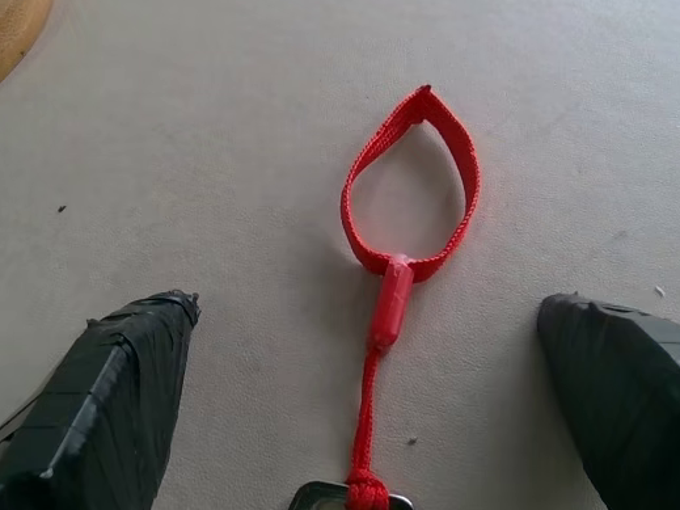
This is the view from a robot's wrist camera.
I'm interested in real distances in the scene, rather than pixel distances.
The distance of the spot at pixel (550, 49) from the spot at pixel (661, 414) is about 11.3 centimeters.
From where the picture was taken, the spot at pixel (41, 216) is about 12.0 centimeters away.
From the lens, the spot at pixel (550, 49) is about 14.7 centimeters away.
Looking through the camera, the spot at pixel (224, 437) is about 9.3 centimeters away.
Of the spot at pixel (474, 165) and the spot at pixel (661, 414), the one in front from the camera's view is the spot at pixel (661, 414).
The spot at pixel (494, 274) lies at a distance from the spot at pixel (474, 165) of about 2.5 centimeters.
The real-world distance between the spot at pixel (224, 437) and the spot at pixel (608, 197) is approximately 9.9 centimeters.
